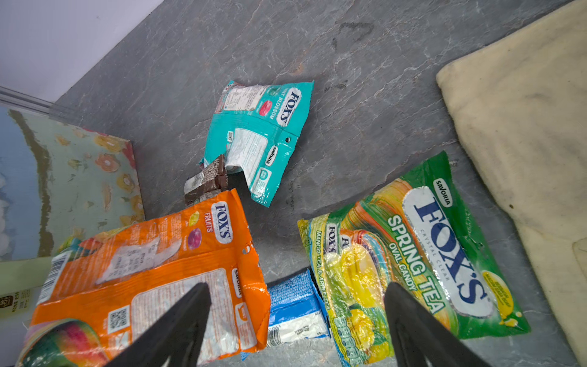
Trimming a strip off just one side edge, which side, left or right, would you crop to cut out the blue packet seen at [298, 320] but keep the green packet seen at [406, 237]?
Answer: left
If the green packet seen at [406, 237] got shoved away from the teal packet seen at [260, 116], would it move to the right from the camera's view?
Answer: yes
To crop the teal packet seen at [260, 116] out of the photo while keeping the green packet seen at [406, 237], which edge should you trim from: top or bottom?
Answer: top
